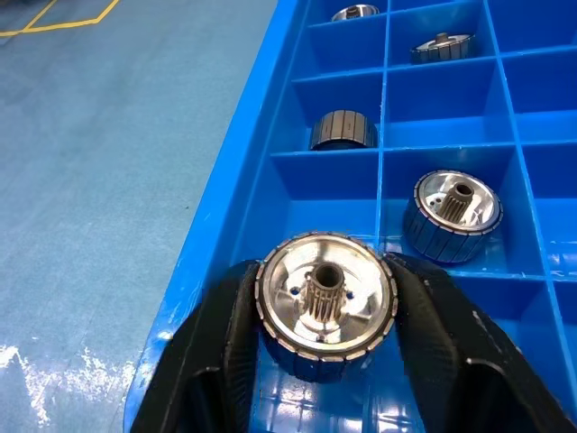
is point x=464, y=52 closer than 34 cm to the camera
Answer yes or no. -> yes
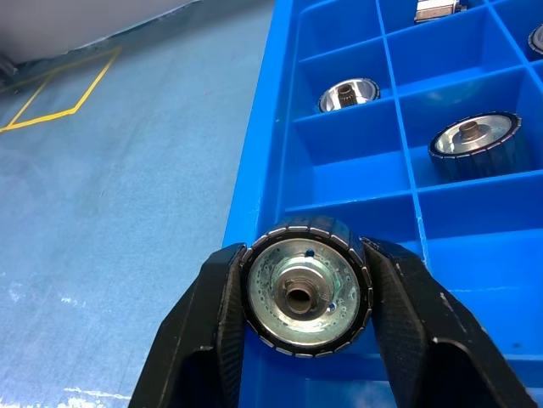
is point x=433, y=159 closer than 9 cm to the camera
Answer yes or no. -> no
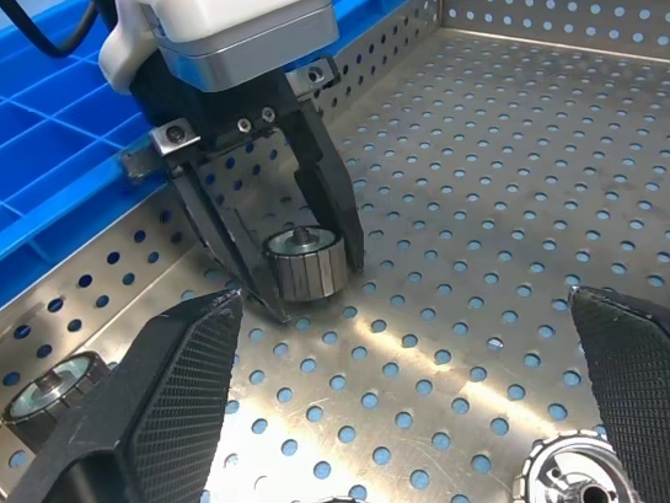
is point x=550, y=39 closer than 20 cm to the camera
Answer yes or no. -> no
